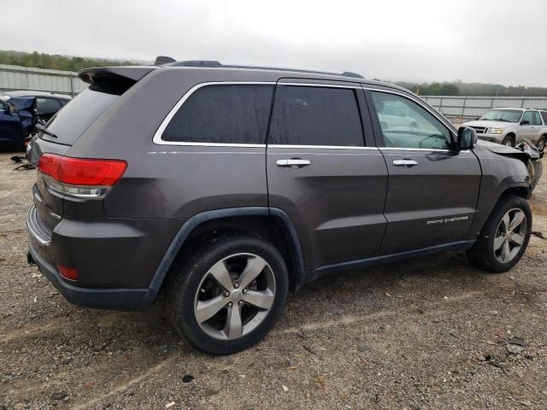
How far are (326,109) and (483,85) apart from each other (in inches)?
1607

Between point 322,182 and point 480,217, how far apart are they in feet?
6.31

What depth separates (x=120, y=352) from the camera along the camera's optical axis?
2.77 meters

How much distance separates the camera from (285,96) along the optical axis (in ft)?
9.41

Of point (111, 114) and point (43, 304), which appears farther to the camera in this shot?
point (43, 304)

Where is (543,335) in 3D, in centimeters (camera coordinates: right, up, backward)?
(201, -97, -316)

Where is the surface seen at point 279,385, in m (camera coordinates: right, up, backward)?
(0.04, -1.07, -2.51)

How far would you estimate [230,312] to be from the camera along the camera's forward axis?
8.85 feet

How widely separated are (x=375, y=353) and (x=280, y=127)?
163 centimetres

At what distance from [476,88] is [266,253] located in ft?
133

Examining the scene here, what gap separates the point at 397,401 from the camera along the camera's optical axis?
2.40m

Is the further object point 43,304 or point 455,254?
point 455,254

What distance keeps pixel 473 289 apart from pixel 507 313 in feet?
1.47

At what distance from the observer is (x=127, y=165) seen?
2260 millimetres

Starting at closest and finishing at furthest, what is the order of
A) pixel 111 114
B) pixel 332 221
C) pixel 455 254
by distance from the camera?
pixel 111 114 < pixel 332 221 < pixel 455 254

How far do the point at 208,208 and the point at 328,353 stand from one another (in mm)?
1277

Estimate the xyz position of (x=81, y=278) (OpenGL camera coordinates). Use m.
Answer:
(-1.05, -0.40, -2.31)

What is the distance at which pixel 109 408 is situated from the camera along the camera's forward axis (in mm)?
2270

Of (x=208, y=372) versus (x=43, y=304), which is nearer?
(x=208, y=372)

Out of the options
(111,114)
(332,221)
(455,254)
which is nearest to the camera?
(111,114)

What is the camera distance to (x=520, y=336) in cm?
313

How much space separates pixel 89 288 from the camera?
2346mm

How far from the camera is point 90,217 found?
7.35 feet
